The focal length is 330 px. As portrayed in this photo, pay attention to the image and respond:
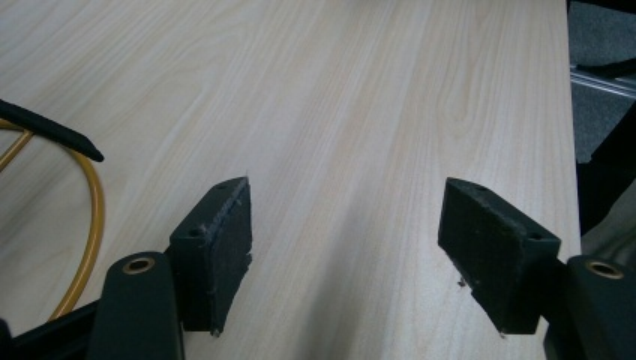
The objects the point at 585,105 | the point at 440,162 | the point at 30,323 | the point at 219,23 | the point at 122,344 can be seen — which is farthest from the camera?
the point at 585,105

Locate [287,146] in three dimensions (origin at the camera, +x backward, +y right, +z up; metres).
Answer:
(-0.188, -0.018, 0.020)

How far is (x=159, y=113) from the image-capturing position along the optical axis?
197mm

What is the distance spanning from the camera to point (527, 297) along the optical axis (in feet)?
0.224

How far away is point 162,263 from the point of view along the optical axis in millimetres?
66

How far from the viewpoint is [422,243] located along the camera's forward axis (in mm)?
162

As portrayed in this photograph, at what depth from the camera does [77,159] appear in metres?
0.176

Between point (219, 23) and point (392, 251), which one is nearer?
point (392, 251)

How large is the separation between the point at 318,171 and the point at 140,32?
17.1cm

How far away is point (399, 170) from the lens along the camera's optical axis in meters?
0.183

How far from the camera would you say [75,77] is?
0.684 ft

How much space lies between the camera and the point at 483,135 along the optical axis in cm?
19.8

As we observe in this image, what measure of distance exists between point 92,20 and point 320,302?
0.256 metres

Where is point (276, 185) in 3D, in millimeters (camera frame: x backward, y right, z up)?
(-175, -22, -3)

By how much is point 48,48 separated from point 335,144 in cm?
20.8

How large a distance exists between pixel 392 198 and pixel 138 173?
0.451 ft

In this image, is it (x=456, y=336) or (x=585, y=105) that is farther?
(x=585, y=105)
